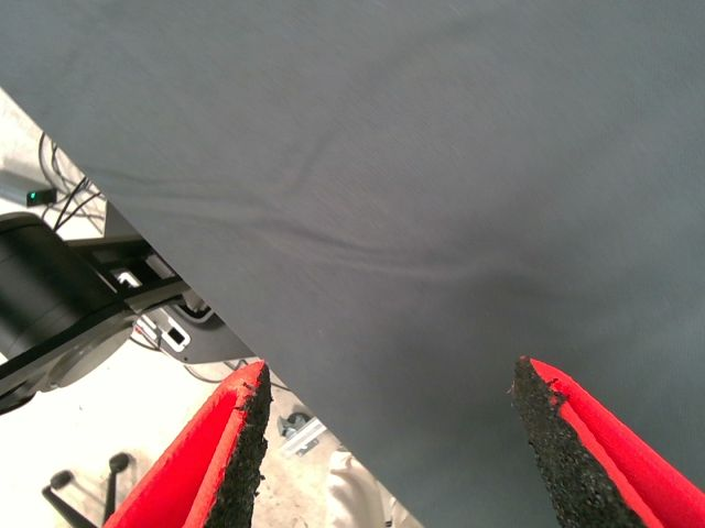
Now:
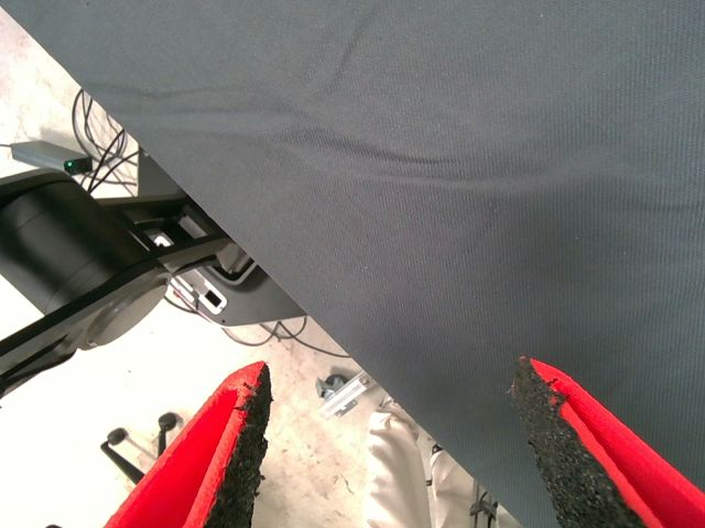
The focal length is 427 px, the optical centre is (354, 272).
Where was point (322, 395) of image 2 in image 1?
[283, 434]
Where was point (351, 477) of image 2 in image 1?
[311, 520]
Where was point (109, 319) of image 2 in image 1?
[73, 362]
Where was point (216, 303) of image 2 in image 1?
[179, 340]
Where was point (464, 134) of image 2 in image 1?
[401, 232]
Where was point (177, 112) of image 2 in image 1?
[164, 197]
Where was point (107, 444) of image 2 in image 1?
[49, 489]
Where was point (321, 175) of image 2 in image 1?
[285, 256]
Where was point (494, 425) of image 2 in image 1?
[429, 468]
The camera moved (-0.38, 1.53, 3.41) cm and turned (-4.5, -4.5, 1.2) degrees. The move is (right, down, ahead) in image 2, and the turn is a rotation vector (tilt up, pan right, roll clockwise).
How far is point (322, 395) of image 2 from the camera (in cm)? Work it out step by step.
Same point in image 1: (283, 434)
Lens distortion: small
With the camera's turn undone = (283, 434) rotated by (4.5, 4.5, -1.2) degrees = (321, 396)
Parallax in x = 321 - 322 = -1 px, too small to triangulate
Estimated depth ~ 135.1 cm
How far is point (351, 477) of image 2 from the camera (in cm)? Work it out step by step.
Same point in image 1: (311, 520)
Lens distortion: small
With the camera's turn undone = (311, 520) rotated by (4.5, 4.5, -1.2) degrees = (350, 477)
Parallax in x = 350 - 351 = -1 px, too small to triangulate
Estimated depth ~ 156.9 cm
